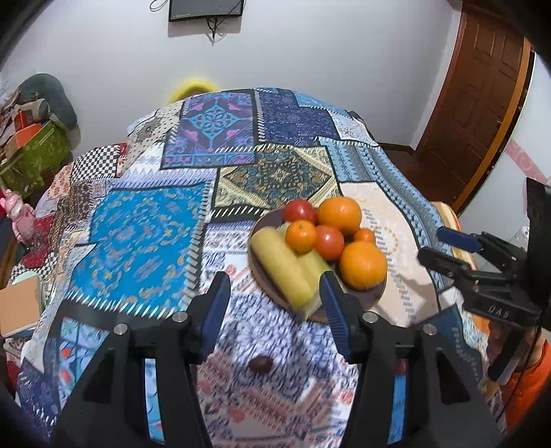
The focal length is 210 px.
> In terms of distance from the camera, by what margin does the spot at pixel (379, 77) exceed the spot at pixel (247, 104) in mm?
742
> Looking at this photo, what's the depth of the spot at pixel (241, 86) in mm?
1101
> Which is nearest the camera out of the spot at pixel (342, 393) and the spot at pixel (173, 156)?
spot at pixel (342, 393)
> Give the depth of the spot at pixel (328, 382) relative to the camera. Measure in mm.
162
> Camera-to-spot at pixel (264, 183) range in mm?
381
